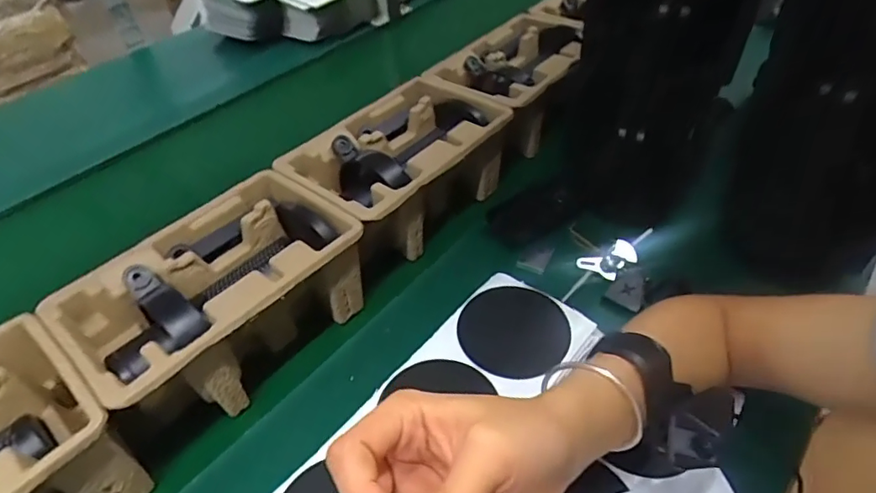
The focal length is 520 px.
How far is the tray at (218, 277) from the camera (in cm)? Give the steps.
Edge pixels: (90, 387), (362, 224)
True size ≈ 27.4 cm
Size in pixels = √((362 − 90)² + (387 − 224)²) = 317 px
Distance from the camera = focal length × true size / size in pixels = 520 × 27.4 / 317 = 44.9 cm
